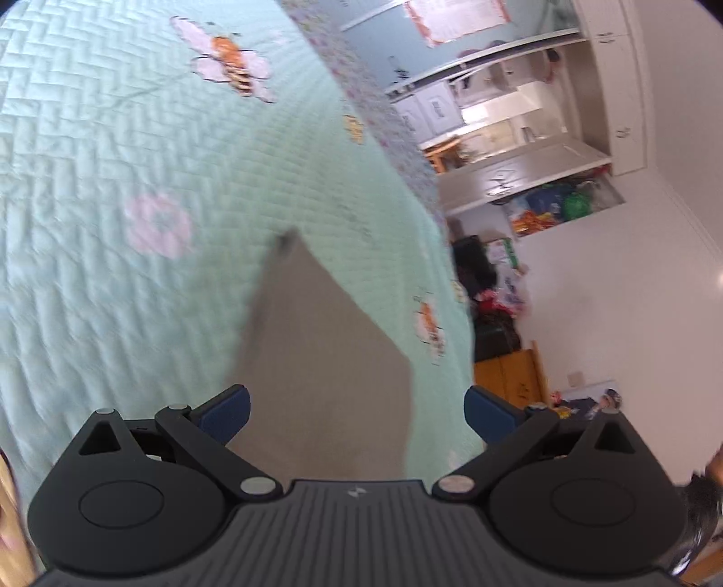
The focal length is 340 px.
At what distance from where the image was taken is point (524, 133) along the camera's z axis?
2.81 metres

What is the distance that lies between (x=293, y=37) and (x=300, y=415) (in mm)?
701

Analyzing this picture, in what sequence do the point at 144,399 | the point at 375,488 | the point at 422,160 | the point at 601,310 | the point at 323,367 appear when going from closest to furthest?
the point at 375,488, the point at 144,399, the point at 323,367, the point at 422,160, the point at 601,310

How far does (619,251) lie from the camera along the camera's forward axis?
1.80 meters

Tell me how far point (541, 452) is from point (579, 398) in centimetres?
190.6

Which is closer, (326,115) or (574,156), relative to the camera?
(326,115)

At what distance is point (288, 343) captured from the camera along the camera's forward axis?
246 mm

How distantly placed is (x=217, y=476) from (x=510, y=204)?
9.642 feet

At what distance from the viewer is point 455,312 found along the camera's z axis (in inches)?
35.10

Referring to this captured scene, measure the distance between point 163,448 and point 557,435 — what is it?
0.12 m

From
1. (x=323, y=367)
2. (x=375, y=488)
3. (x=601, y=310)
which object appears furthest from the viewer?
(x=601, y=310)

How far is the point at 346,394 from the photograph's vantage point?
0.956 feet

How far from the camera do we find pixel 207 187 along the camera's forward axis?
235 mm

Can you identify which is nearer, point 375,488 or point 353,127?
point 375,488

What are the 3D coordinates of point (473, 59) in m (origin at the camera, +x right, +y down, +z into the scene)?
(0.785, -1.631, 1.676)

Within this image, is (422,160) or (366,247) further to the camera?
(422,160)

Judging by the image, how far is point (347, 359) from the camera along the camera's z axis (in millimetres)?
311

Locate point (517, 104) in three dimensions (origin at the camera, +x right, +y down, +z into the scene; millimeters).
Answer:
(1644, -2043, 2657)

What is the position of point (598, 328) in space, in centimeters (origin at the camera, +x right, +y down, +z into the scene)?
(148.2, 13.0, 165.9)

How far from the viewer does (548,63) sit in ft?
5.30

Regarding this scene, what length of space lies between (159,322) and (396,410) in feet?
0.92

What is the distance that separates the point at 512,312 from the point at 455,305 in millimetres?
1236

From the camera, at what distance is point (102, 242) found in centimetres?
14.6
